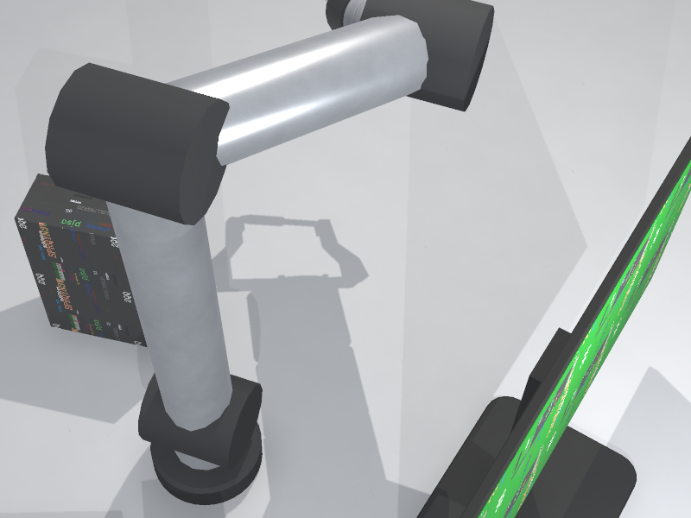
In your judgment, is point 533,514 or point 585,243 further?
point 585,243

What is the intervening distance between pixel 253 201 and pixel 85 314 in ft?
0.86

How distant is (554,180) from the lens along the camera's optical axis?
1.36 m

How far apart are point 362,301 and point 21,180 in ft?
1.48

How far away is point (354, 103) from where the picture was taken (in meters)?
0.79

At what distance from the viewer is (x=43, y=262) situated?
110.0 centimetres

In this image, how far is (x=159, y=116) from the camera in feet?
2.18

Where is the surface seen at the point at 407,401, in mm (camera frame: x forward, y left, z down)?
(1161, -66, 152)

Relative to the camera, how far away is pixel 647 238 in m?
0.80

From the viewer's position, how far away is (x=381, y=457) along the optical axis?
112.1 centimetres

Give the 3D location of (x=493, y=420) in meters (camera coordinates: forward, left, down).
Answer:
(1.140, -0.156, 0.170)

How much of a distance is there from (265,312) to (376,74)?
0.49 metres

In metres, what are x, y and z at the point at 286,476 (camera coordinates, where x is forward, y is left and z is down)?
(1.105, 0.060, 0.222)

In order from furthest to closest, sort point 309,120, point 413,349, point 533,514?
1. point 413,349
2. point 533,514
3. point 309,120

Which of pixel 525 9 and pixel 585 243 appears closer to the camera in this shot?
pixel 585 243

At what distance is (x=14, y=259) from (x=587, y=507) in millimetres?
696

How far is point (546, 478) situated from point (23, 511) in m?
0.53

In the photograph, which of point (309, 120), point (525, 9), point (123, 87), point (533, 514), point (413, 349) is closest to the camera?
point (123, 87)

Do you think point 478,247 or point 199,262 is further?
point 478,247

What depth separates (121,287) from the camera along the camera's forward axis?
110.5 cm

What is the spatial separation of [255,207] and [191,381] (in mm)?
431

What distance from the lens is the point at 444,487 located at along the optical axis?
3.583 ft

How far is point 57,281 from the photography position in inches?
44.18
